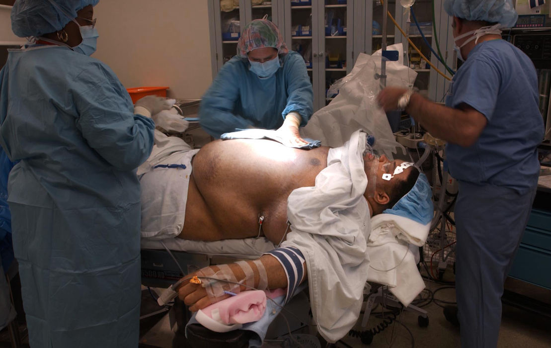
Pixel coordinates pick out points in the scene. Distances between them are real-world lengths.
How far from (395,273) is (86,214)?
3.52 ft

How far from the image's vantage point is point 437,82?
3586mm

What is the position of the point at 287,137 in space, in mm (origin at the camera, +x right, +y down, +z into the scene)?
(54, -157, 1805)

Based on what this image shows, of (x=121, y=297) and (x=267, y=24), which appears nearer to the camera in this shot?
(x=121, y=297)

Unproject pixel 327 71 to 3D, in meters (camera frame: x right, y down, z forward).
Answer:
(0.49, -0.96, 3.90)

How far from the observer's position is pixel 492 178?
1.49 m

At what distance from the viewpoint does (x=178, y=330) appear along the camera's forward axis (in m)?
1.92

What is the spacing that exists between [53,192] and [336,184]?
0.92 metres

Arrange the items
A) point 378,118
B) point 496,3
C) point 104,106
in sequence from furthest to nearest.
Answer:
point 378,118
point 496,3
point 104,106

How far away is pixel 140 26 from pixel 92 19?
359 centimetres

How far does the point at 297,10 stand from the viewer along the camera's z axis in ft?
12.5

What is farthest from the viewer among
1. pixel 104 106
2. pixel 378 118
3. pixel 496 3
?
pixel 378 118

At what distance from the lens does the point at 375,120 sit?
2.03 metres

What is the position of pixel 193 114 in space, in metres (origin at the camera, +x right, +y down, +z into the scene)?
(-0.81, -0.59, 4.08)

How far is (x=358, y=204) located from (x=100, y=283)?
930mm

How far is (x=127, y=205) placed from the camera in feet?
4.62

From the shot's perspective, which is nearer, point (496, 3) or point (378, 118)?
point (496, 3)

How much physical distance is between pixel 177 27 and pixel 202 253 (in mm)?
3605

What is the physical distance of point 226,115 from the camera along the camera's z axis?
2180 mm

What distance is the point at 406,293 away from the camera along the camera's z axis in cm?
148

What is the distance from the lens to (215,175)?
5.33 feet

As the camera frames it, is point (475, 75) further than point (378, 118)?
No

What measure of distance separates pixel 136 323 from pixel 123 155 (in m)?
0.65
